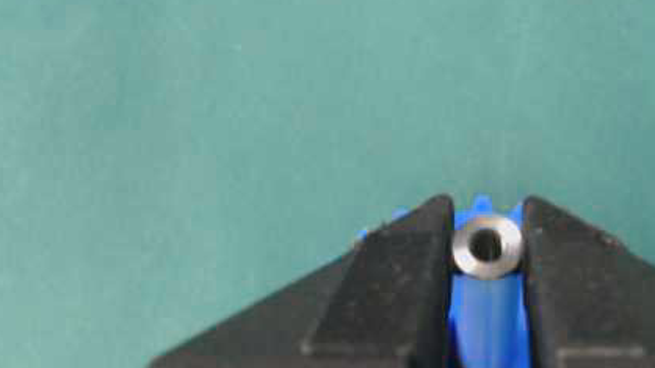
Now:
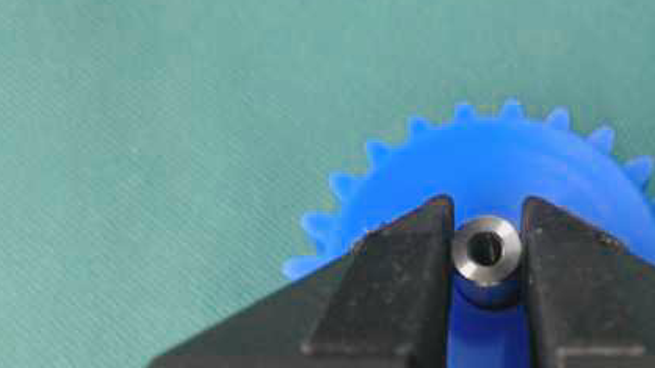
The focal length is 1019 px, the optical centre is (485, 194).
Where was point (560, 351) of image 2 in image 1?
on the gripper
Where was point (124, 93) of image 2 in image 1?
[138, 183]
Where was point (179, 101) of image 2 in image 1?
[185, 190]
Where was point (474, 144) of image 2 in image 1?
hidden
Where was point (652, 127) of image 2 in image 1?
[595, 218]
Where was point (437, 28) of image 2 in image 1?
[411, 130]
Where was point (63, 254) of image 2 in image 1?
[82, 324]
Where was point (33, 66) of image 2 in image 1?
[58, 158]
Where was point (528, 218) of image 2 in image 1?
on the gripper
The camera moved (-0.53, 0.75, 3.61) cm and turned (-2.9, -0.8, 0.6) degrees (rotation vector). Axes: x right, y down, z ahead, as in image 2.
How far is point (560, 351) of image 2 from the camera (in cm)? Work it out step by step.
In image 1: it moves with the camera, so can't triangulate
Estimated depth ≈ 10.1 cm
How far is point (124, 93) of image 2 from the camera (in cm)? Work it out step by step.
In image 1: (138, 183)
Lens distortion: small
Without the rotation = (138, 183) rotated by (2.9, 0.8, -0.6) degrees = (153, 135)
Shift in y = 135 − 93 = 42 px
Pixels from centre = 135 − 194 = -59 px
Depth = (focal length × move down − pixels from centre × move ahead) / shift = (1019 × 0.75 − (-59) × 3.61) / 42 = (764.25 − (-212.99)) / 42 = 977.24 / 42 = 23.3 cm
